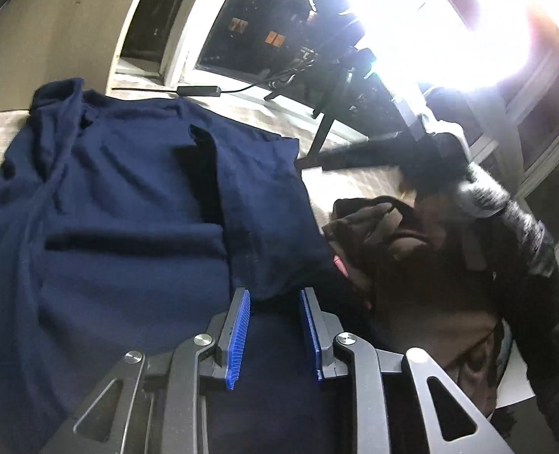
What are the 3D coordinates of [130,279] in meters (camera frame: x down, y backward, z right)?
(0.037, -0.142, -0.107)

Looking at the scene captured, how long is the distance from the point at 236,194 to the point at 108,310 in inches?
5.88

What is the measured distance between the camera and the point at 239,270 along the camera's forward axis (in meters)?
0.19

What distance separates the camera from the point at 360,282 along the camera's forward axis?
23.9 centimetres

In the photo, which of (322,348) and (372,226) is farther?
(372,226)

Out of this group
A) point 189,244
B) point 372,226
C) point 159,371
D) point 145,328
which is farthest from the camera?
point 372,226

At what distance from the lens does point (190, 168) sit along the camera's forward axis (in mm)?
227

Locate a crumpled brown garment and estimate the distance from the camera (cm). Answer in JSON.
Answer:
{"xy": [393, 241], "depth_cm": 22.6}

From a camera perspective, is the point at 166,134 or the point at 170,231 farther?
the point at 166,134

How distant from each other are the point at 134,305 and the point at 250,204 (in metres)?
0.14

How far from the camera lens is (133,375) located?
0.167 feet

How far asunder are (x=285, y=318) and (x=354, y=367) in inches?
5.23

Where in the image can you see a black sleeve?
(546,287)

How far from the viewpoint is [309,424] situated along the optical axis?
0.442 ft

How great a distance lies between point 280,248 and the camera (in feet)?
0.70

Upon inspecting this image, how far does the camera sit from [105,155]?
0.18m

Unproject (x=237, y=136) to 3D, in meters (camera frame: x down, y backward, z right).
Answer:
(-0.123, -0.301, -0.056)

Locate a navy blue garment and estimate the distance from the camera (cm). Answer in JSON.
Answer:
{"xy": [119, 211], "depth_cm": 16.2}

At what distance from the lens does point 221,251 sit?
192 mm

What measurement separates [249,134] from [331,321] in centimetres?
29.5
